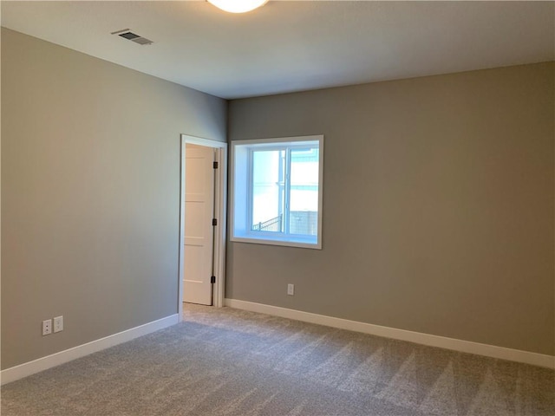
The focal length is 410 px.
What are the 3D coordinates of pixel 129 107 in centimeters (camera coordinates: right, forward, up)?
(-133, 371, 91)

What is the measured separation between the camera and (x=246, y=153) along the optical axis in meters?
5.04

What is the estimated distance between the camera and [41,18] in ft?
8.71

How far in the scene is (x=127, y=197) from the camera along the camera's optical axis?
3.73m

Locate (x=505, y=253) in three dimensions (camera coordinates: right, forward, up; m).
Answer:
(1.91, 3.46, -0.38)

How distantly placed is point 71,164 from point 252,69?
1.71 m

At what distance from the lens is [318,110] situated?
4332mm

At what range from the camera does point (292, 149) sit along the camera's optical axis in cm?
473

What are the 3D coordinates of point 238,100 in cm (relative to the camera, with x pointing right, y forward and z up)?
(-46, 485, 127)

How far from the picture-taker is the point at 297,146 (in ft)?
15.3

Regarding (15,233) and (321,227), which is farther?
(321,227)

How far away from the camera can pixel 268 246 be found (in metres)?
4.68

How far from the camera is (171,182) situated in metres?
4.18

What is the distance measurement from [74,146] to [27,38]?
0.81 meters

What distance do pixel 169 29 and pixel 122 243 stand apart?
1894 millimetres

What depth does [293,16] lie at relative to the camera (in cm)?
255

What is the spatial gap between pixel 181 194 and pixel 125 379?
1.91 meters

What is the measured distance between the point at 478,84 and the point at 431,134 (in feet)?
1.81

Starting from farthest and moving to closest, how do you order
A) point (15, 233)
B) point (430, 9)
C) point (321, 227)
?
1. point (321, 227)
2. point (15, 233)
3. point (430, 9)

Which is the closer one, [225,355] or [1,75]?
[1,75]

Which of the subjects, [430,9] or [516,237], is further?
[516,237]

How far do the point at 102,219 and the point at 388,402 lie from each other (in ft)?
8.65

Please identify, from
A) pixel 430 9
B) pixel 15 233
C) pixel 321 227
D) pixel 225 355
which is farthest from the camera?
pixel 321 227
